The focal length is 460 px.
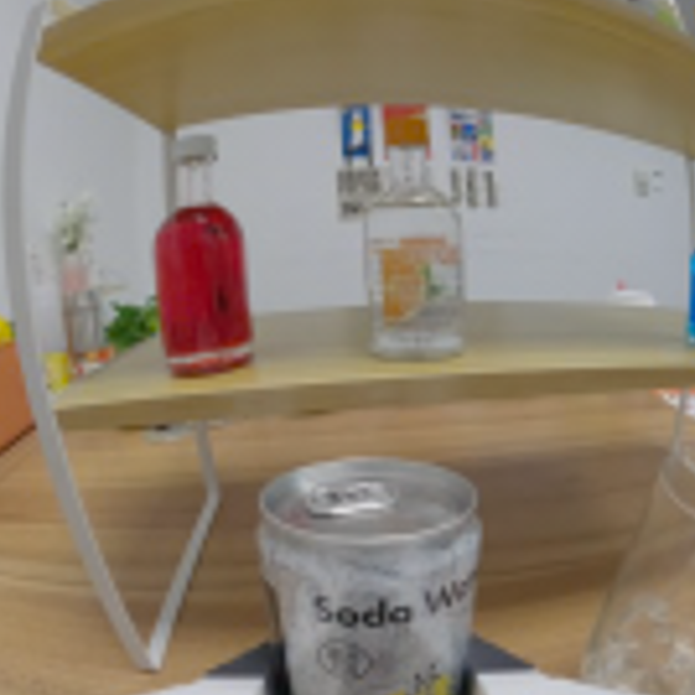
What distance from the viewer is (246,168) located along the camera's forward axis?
6.041ft

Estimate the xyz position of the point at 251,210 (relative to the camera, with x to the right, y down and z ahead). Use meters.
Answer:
(-0.412, -0.607, 1.882)

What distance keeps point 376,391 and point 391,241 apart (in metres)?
0.055

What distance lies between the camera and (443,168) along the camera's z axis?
6.107 feet

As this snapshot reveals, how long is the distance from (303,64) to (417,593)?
0.846 ft

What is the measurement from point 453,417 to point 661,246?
218.0 cm

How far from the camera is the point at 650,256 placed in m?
1.957

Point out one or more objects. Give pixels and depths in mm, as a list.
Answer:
- soda can [370,624]: 73 mm

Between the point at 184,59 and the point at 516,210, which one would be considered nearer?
the point at 184,59

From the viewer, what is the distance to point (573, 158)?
1.856 metres

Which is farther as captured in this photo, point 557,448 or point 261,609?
point 557,448

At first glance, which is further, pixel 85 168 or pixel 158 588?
pixel 85 168

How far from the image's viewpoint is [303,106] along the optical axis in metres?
0.300

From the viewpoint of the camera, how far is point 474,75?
0.237 metres

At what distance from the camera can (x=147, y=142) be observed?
5.861 feet

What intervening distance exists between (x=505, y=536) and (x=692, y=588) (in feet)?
0.732

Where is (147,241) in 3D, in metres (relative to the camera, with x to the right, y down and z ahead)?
(-0.896, -0.509, 1.881)

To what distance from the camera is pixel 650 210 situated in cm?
190.7
